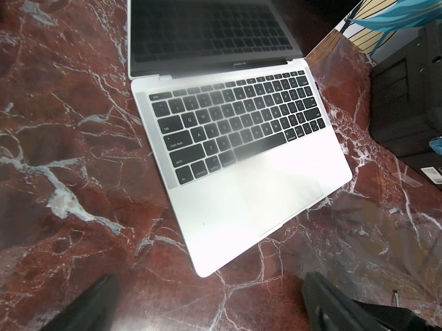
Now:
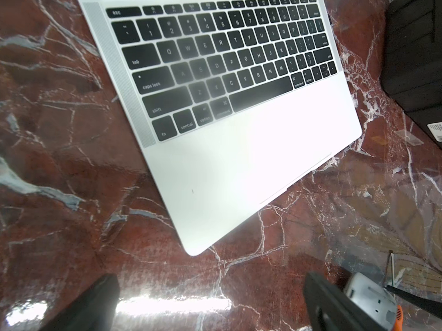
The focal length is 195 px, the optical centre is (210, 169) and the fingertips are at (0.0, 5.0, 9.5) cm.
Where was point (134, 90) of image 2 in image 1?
[164, 148]
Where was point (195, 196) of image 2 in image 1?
[206, 228]
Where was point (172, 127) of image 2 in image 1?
[190, 174]
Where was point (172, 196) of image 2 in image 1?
[188, 227]
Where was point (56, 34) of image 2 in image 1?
[115, 112]
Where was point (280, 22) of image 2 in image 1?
[274, 92]
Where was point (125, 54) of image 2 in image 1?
[159, 124]
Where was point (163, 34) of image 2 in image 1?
[186, 108]
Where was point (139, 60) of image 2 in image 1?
[168, 127]
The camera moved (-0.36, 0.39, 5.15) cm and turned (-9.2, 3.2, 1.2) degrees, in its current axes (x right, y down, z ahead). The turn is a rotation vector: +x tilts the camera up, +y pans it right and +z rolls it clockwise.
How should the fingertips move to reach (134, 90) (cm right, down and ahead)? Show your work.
Same point in image 1: (164, 148)
Lens distortion: small, but non-square pixels can throw off triangulation
Depth ≈ 15.0 cm
Right of the camera ≈ -5.9 cm
Down from the camera ≈ -5.7 cm
From the fingertips = (right, down, depth) − fingertips = (-5.9, -5.7, 15.0) − (0.0, 5.0, 9.5) = (-5.9, -10.7, 5.5) cm
Would closing now pinch that exact spot? no
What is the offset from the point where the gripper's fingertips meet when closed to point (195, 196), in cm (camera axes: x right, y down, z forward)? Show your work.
Same point in image 1: (206, 228)
Lens distortion: small
With the camera's turn undone = (206, 228) rotated by (9.2, -3.2, -1.2) degrees = (196, 195)
Shift in x = 196 − 195 = 1 px, too small to triangulate
Depth ≈ 16.7 cm
Right of the camera = (x − centre x) × depth / focal length = (195 − 210) × 16.7 / 195 = -1.3 cm
Down from the camera = (y − centre y) × depth / focal length = (196 − 169) × 16.7 / 195 = 2.3 cm
From the fingertips = (right, down, depth) − fingertips = (-1.3, 2.3, 16.7) − (0.0, 5.0, 9.5) = (-1.3, -2.7, 7.2) cm
Would closing now pinch that exact spot? no
